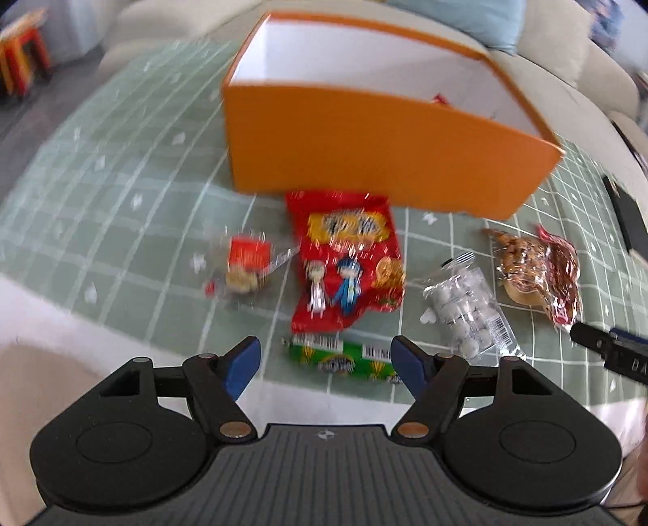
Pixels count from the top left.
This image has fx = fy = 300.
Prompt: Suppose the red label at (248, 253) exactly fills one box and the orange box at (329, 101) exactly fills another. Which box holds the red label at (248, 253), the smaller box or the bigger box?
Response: The smaller box

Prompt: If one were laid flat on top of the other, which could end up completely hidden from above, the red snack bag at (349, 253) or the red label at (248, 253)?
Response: The red label

